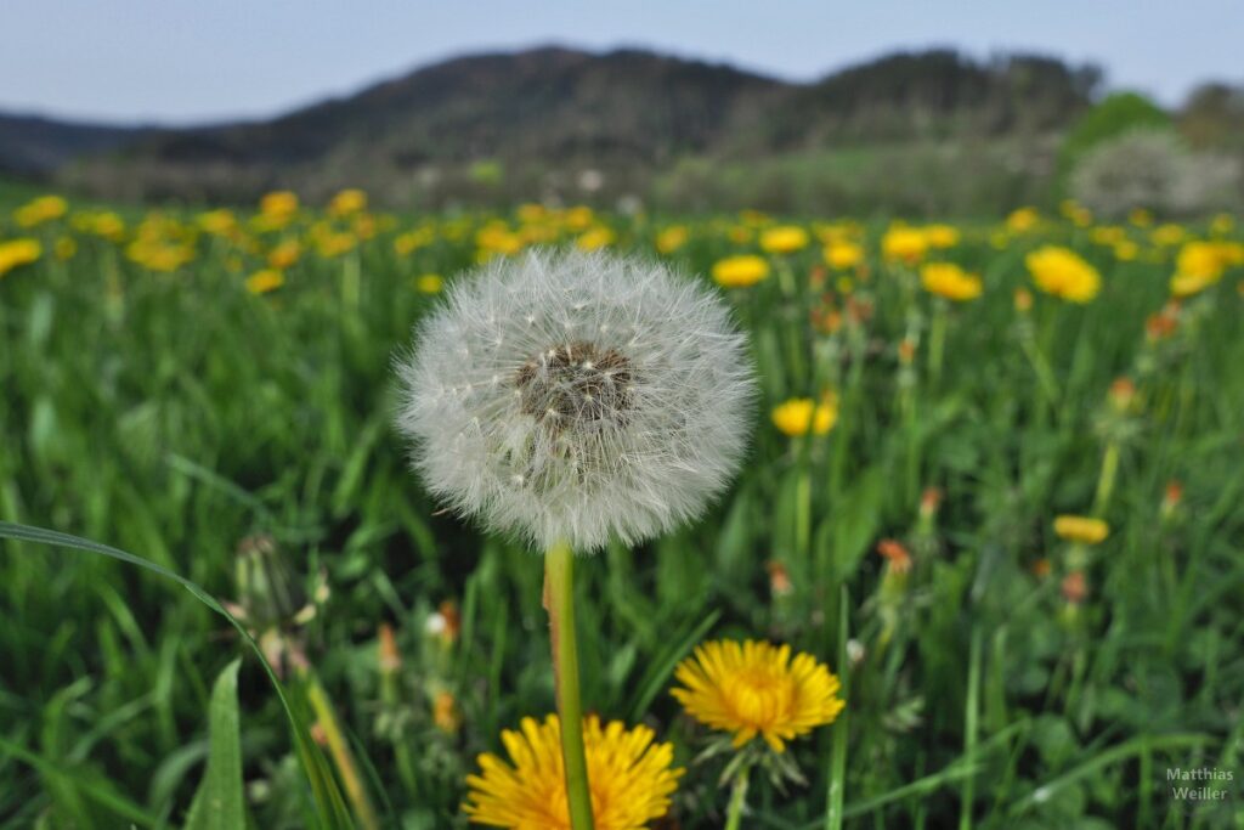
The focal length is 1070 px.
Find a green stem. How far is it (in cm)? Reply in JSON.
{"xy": [937, 344], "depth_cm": 63.2}
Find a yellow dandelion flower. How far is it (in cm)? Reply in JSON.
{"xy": [758, 690], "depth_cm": 24.9}
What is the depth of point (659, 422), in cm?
22.9
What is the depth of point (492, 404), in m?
0.23
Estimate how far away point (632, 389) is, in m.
0.23
